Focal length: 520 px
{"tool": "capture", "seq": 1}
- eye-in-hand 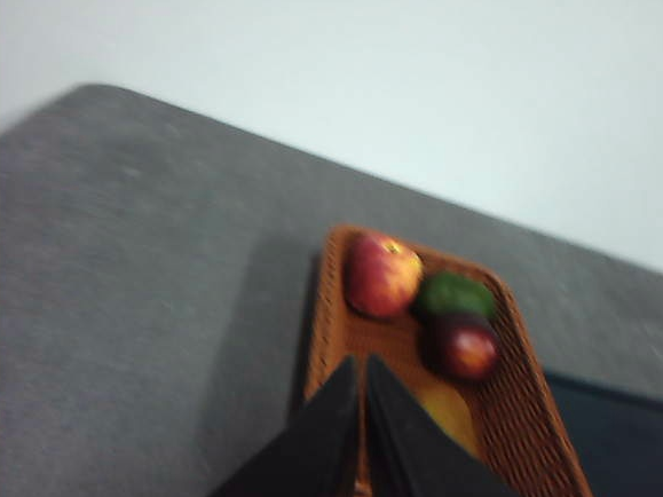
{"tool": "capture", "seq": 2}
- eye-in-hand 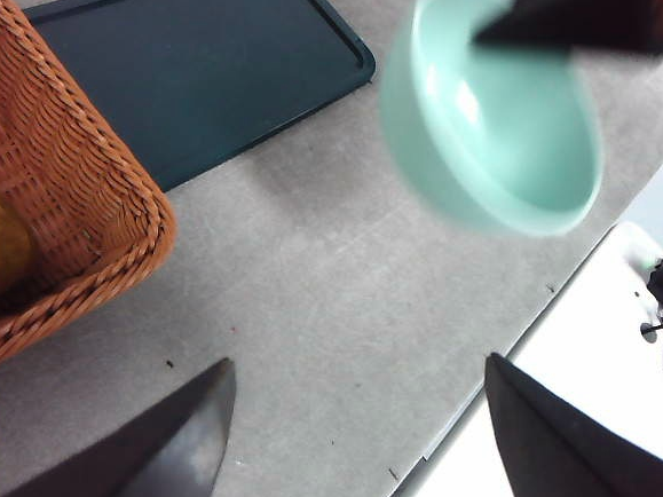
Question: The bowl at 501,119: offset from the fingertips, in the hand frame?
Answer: right: 8.4 cm / up: 3.2 cm / forward: 22.0 cm

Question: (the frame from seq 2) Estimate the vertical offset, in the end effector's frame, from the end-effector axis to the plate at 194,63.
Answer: up: 6.2 cm

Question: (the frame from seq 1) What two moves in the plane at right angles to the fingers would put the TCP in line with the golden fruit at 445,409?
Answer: right: 5.6 cm / down: 16.0 cm

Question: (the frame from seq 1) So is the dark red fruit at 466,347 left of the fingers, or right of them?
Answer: right

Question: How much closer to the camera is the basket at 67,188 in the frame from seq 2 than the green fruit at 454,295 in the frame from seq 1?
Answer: 17.3 cm

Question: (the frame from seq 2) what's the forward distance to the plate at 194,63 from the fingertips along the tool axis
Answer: 32.3 cm

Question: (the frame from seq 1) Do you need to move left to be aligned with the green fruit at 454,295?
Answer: no

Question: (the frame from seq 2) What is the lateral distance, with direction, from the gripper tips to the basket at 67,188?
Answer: left: 17.6 cm

